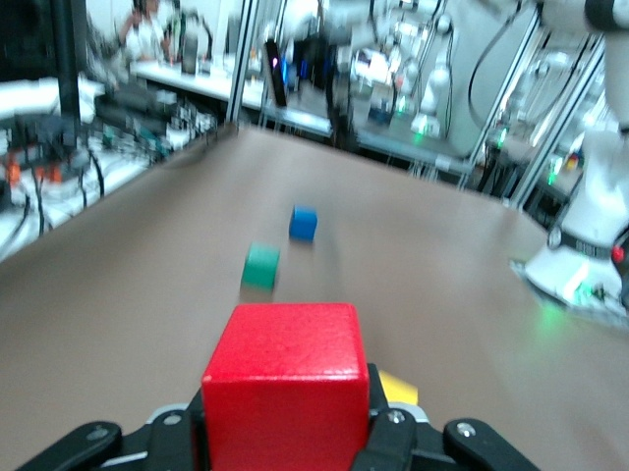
Looking at the surface at (x=227, y=130) and the surface at (x=205, y=197), what sits nearer the lens is the surface at (x=205, y=197).
Looking at the surface at (x=272, y=408) and the surface at (x=360, y=161), what sits nearer the lens is the surface at (x=272, y=408).
Looking at the surface at (x=566, y=222) and the surface at (x=76, y=322), what sits nearer the lens is the surface at (x=76, y=322).
From the viewpoint of this photo, the surface at (x=507, y=306) is 76.8 centimeters away.
The Euclidean distance from the surface at (x=205, y=197) to the surface at (x=227, y=130) measures 61.3 centimeters.
Taking depth into account, the surface at (x=272, y=408) and the surface at (x=76, y=322) are 43.5 centimeters apart.
